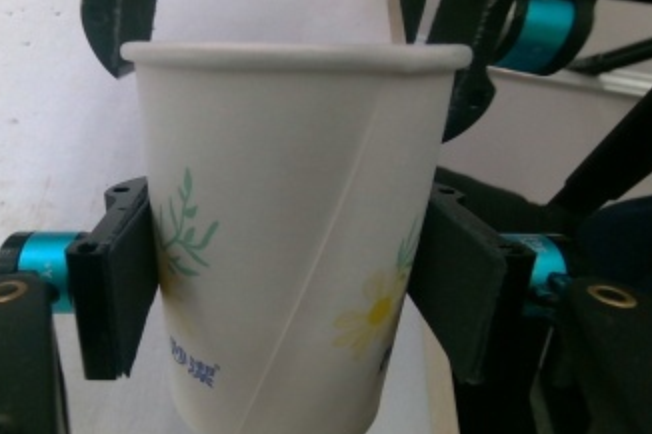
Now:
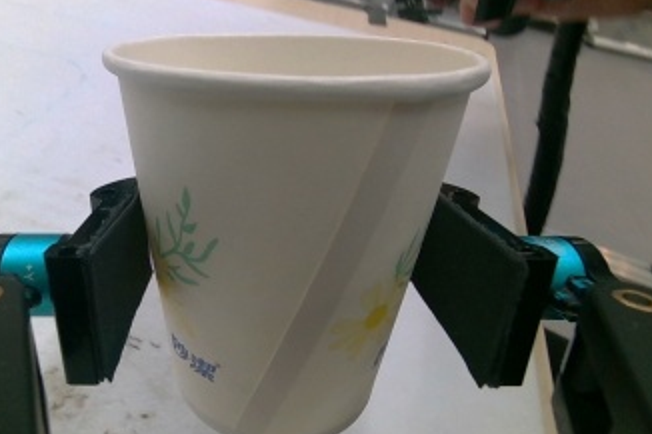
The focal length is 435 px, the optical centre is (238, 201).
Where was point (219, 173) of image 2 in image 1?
moved
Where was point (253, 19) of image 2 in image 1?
out of view
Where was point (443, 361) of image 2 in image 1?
hidden
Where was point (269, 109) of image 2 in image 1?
moved
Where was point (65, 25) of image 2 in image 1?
out of view
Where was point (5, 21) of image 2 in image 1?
out of view
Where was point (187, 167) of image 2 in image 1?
moved
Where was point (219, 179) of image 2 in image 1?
moved
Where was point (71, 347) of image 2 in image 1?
on the gripper
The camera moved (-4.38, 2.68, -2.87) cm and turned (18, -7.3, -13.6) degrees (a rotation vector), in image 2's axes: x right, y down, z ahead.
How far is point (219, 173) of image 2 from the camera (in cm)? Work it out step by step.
In image 1: it moved, so can't triangulate
Estimated depth ≈ 6.5 cm
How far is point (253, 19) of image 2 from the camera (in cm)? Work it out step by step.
In image 1: out of view, so can't triangulate
Estimated depth ≈ 44.0 cm
